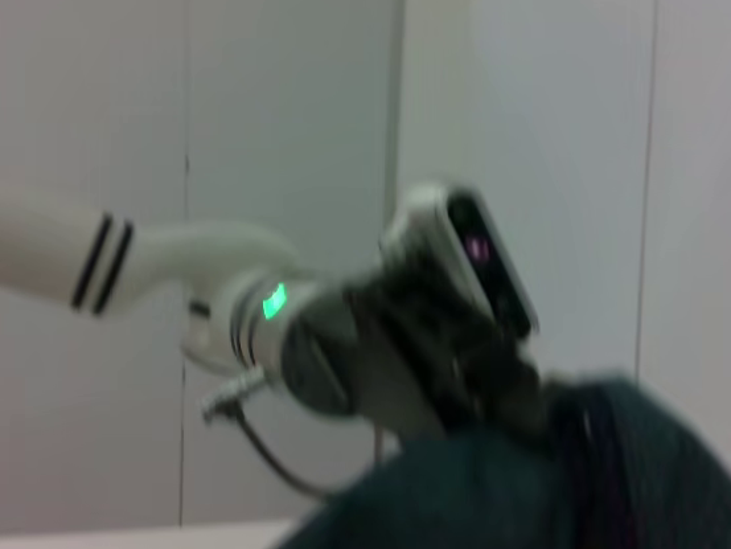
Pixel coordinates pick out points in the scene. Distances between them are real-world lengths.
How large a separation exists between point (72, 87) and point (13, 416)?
0.61m

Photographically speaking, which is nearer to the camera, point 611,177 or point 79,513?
point 611,177

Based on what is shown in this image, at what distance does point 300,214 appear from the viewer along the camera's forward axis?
5.027 feet

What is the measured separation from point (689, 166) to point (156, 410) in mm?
1172

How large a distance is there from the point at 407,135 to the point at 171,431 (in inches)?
28.75

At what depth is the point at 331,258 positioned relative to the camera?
1549 millimetres

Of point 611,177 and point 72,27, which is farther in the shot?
point 72,27

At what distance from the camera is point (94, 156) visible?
145.5 cm

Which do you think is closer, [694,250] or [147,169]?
[694,250]

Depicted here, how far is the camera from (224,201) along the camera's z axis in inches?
59.39

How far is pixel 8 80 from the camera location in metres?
1.41

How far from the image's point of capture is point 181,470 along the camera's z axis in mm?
1574

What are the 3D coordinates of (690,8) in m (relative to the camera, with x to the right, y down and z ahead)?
(0.262, -0.214, 0.648)

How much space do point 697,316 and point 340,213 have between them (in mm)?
966

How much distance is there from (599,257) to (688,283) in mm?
133

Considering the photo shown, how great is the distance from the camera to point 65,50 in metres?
1.42

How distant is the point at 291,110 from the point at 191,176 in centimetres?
22.4

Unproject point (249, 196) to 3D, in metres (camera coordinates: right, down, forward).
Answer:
(-0.220, -0.148, 1.515)

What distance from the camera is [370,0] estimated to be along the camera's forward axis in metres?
1.50

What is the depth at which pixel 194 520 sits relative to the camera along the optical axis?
159.3 centimetres

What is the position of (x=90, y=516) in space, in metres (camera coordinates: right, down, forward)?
(-0.527, 0.465, 1.555)
